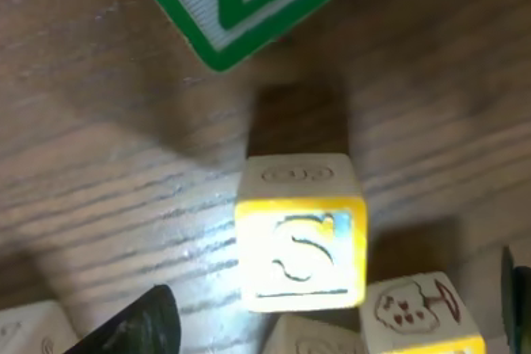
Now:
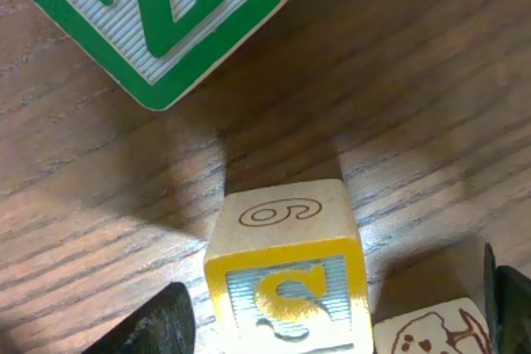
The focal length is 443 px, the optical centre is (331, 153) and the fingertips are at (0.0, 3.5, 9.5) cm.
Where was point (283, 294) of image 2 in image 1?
[297, 240]
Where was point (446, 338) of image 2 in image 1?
[421, 301]
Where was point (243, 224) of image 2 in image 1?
[266, 180]
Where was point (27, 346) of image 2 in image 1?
[52, 274]
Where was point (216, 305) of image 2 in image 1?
[239, 244]
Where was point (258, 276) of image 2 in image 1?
[278, 222]
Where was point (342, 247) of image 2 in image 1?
[351, 207]
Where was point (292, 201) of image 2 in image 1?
[308, 166]
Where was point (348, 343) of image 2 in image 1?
[343, 289]
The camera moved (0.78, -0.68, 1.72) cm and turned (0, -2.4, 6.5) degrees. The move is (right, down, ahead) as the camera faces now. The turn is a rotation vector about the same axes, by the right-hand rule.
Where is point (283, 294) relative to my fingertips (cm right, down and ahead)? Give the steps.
In image 1: (297, 240)
Lens distortion: small
Corrected for the turn = (297, 240) rotated by (0, 2.4, -6.5) degrees = (326, 242)
Shift in y = 242 − 294 = -52 px
Pixels from centre = 242 − 153 = 89 px
Depth = (focal length × move down − pixels from centre × move ahead) ÷ shift = (443 × (-0.68) − 89 × 1.72) ÷ (-52) = (-301.24 − 153.08) ÷ (-52) = -454.32 ÷ (-52) = 8.7 cm
Right of the camera = (x − centre x) × depth ÷ focal length = (283 − 331) × 8.7 ÷ 443 = -0.9 cm
Down from the camera = (y − centre y) × depth ÷ focal length = (294 − 153) × 8.7 ÷ 443 = 2.8 cm
From the fingertips = (right, down, depth) − fingertips = (-0.9, 2.8, 8.7) − (0.0, 3.5, 9.5) = (-0.9, -0.7, -0.8) cm
Is that point where the fingertips would close? yes
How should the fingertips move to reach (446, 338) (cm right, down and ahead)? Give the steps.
In image 1: (421, 301)
Lens distortion: small
Corrected for the turn = (421, 301) rotated by (0, 2.4, -6.5) degrees = (457, 290)
Shift in y = 290 − 338 = -48 px
Pixels from centre = 290 − 153 = 137 px
Depth = (focal length × move down − pixels from centre × move ahead) ÷ shift = (443 × (-0.68) − 137 × 1.72) ÷ (-48) = (-301.24 − 235.64) ÷ (-48) = -536.88 ÷ (-48) = 11.2 cm
Right of the camera = (x − centre x) × depth ÷ focal length = (446 − 331) × 11.2 ÷ 443 = 2.9 cm
Down from the camera = (y − centre y) × depth ÷ focal length = (338 − 153) × 11.2 ÷ 443 = 4.7 cm
From the fingertips = (right, down, depth) − fingertips = (2.9, 4.7, 11.2) − (0.0, 3.5, 9.5) = (2.9, 1.2, 1.7) cm
Is that point where the fingertips would close? no
